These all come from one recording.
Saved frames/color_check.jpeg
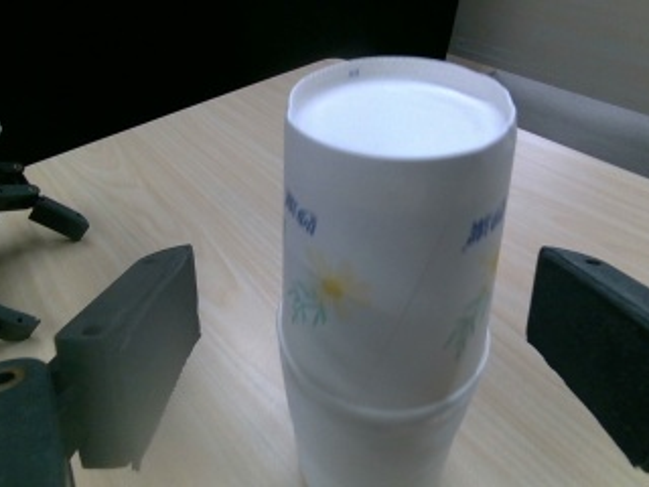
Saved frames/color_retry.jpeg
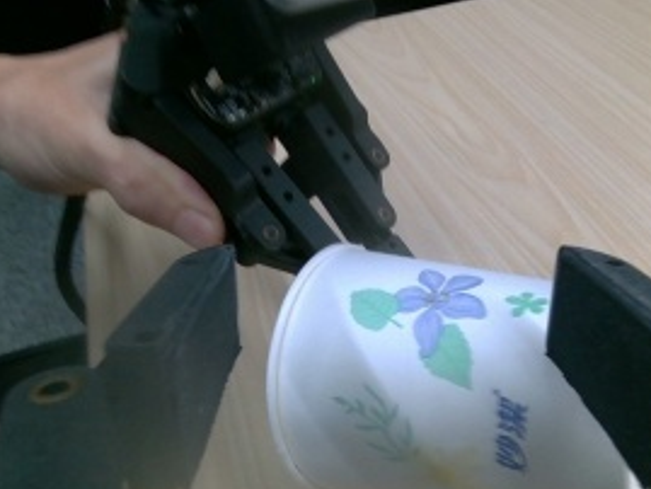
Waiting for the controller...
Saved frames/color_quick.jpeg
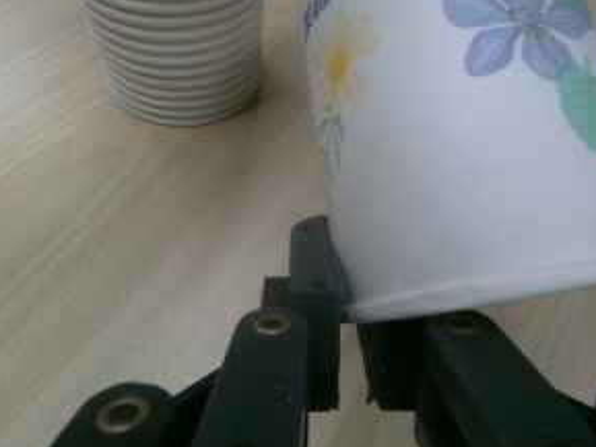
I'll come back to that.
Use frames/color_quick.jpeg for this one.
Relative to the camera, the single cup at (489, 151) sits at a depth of 7 cm.
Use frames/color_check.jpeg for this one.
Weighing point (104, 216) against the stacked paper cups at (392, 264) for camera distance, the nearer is the stacked paper cups at (392, 264).
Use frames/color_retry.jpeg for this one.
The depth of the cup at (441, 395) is 10 cm.
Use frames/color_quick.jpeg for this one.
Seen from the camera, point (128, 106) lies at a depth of 20 cm.
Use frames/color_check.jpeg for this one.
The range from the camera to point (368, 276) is 11 cm.
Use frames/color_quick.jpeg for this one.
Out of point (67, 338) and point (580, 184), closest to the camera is point (580, 184).
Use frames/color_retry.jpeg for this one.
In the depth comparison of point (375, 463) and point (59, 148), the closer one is point (375, 463).
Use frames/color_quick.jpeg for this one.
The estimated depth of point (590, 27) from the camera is 7 cm.
